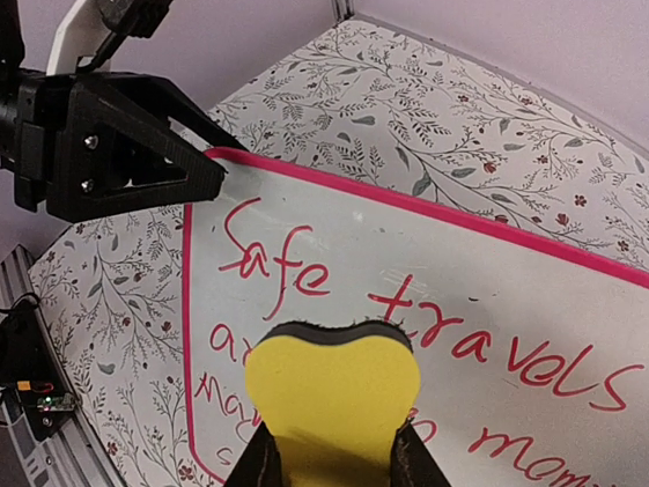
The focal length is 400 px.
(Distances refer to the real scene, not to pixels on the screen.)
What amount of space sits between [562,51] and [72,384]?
0.757m

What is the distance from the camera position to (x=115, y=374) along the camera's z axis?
37.6 cm

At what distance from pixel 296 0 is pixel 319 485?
0.728 m

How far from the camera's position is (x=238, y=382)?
0.784 feet

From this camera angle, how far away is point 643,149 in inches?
15.98

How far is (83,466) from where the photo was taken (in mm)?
325

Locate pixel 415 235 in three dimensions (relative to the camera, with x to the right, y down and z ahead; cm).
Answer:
(3.9, -0.3, 16.7)

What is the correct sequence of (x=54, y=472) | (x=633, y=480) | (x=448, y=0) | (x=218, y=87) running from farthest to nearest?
(x=218, y=87) → (x=448, y=0) → (x=54, y=472) → (x=633, y=480)

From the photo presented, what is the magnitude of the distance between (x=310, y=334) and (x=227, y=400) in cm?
20.0

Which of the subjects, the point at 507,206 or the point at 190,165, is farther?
the point at 507,206

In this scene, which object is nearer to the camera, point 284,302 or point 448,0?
point 284,302

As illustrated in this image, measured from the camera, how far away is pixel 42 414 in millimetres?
343

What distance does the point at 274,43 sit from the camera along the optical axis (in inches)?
25.33

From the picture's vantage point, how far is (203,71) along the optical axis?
57.8 centimetres

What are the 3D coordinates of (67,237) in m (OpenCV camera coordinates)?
(-0.373, -0.006, 0.491)

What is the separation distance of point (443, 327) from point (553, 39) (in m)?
0.484

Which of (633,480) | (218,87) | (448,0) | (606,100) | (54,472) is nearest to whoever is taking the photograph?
(633,480)

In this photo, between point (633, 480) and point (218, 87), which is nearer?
point (633, 480)

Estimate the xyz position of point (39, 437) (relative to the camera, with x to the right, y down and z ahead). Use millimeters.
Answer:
(-329, 228, 337)

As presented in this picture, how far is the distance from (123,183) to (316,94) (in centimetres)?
39.9

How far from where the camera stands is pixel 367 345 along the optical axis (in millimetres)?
80

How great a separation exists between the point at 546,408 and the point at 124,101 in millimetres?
240

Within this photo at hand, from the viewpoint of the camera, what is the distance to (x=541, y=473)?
0.162 meters
